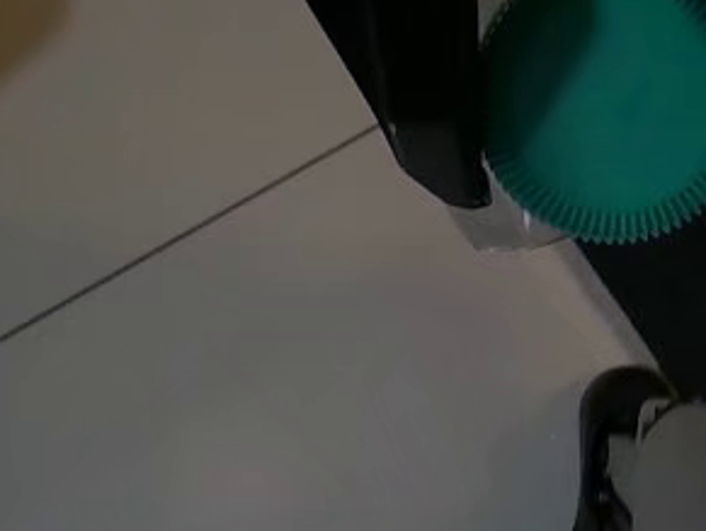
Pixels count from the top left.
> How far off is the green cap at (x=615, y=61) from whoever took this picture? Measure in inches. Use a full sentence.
From where the picture was taken, the green cap at (x=615, y=61) is about 3.7 inches away.
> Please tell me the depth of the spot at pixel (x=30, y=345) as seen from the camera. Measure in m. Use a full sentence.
Along the camera's viewing axis, the spot at pixel (x=30, y=345) is 0.627 metres out.
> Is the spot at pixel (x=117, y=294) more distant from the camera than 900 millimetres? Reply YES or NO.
NO.
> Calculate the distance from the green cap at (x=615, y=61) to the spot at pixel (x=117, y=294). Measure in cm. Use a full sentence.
The actual distance between the green cap at (x=615, y=61) and the spot at pixel (x=117, y=294) is close to 56.4 centimetres.
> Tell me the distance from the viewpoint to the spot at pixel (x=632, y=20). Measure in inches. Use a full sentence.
Seen from the camera, the spot at pixel (x=632, y=20) lies at a depth of 3.6 inches.
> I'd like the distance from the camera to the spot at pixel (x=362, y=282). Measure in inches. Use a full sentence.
The estimated depth of the spot at pixel (x=362, y=282) from the camera is 23.8 inches.
